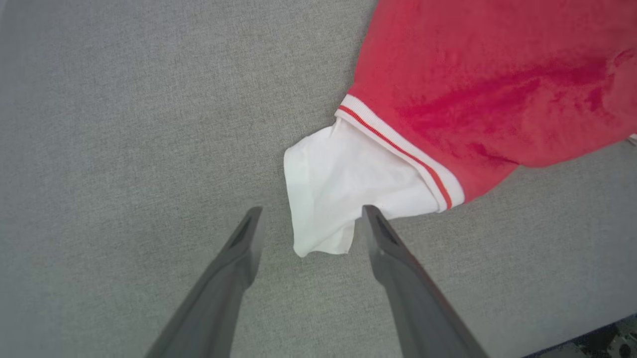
the spot at [557, 298] depth estimate	17.7cm
shallower of the spot at [194, 71] and the spot at [139, 294]	the spot at [139, 294]
the spot at [503, 313] distance from lens	17.4cm
estimated depth of the spot at [343, 242]	17.0cm
depth of the spot at [349, 276]	17.2cm
